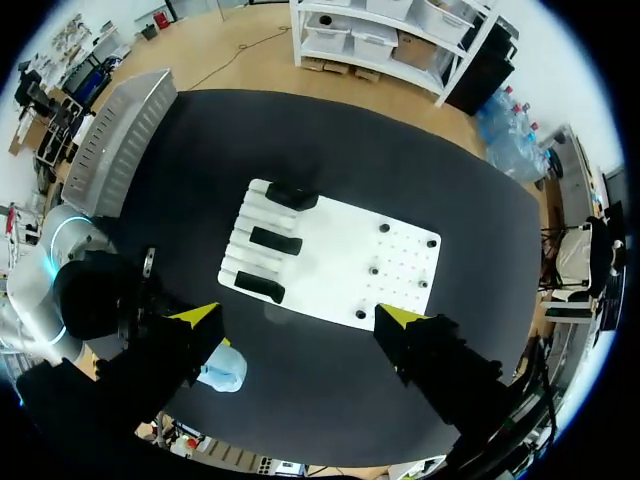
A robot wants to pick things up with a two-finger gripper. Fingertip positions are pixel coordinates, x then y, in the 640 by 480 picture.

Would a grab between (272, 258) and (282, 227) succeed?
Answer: Yes

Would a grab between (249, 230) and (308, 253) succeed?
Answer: Yes

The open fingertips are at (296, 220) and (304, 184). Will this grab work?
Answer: Yes

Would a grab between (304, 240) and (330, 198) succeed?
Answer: No

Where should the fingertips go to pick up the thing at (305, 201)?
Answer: [[285, 216], [299, 184]]

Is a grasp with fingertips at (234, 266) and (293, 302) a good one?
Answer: Yes

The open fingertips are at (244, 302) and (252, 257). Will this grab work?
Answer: Yes

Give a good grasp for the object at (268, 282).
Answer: [[258, 300], [267, 269]]

